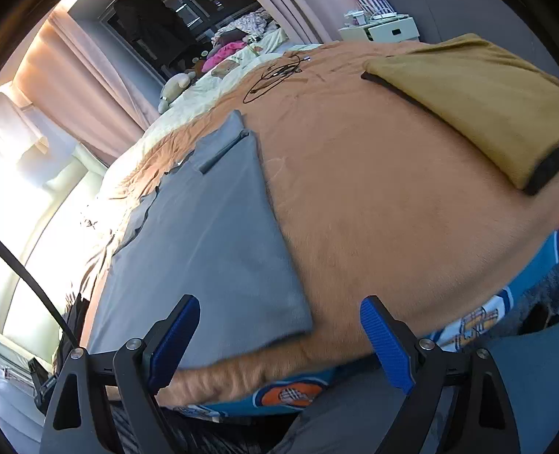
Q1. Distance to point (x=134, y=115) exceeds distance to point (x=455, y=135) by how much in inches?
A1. 44.6 in

